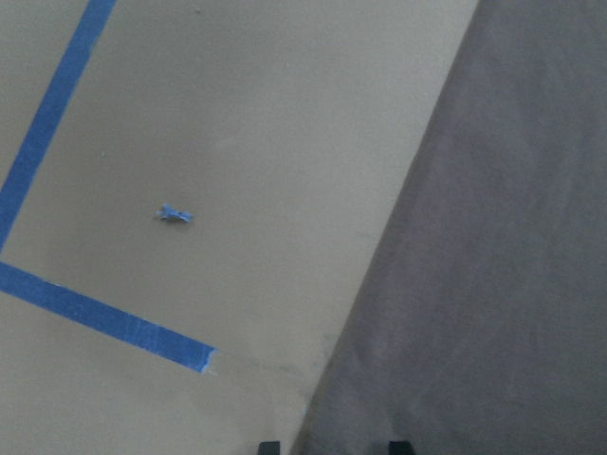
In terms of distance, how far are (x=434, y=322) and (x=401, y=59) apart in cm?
10.3

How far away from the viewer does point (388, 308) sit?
0.165 meters

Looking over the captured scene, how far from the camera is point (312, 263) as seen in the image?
6.57 inches

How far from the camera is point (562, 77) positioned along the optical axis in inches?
6.83

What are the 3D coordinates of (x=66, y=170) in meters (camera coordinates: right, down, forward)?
(-0.092, -0.023, 0.171)

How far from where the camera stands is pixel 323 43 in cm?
17.5

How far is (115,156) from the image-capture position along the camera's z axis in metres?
0.171

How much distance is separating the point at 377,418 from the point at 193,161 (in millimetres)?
118

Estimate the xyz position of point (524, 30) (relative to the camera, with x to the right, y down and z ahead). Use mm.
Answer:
(88, -80, 175)

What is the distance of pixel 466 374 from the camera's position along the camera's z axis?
0.533 feet

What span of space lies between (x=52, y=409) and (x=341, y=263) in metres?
0.120

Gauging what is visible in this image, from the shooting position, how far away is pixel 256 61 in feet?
0.573

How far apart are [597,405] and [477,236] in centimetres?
7.5

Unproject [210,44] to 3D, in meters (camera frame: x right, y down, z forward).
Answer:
(-0.037, -0.074, 0.175)

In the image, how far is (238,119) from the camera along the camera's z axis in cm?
17.2

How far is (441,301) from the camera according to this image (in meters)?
0.165

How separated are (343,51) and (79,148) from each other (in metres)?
0.110

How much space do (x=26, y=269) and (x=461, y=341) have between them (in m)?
0.166
